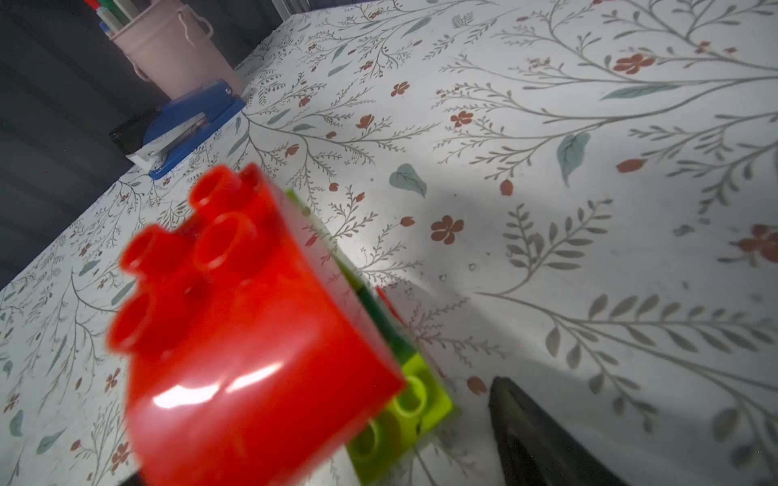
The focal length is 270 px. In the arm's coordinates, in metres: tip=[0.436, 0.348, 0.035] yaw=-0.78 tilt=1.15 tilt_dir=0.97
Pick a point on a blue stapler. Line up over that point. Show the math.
Blue stapler: pixel (190, 122)
Where the gripper would land: (378, 394)
Gap right in the picture ≈ -0.252 m
Gap up in the picture ≈ 0.296 m
Picture right, in the arm's axes = (cos(yaw), sin(yaw)) = (cos(-0.78), sin(-0.78)) = (0.711, -0.703)
Picture up, in the arm's axes = (-sin(yaw), cos(yaw)) = (0.703, 0.711)
Move = gap right * picture right + gap up * picture up = -0.252 * (0.711, -0.703) + 0.296 * (0.703, 0.711) = (0.029, 0.388) m
Target = tip + move = (0.436, 0.348) + (0.029, 0.388) = (0.465, 0.736) m
Length of the move = sqrt(0.029^2 + 0.388^2) = 0.389 m
Lined up to begin with (within 0.02 m)? 0.389 >= 0.02, so no
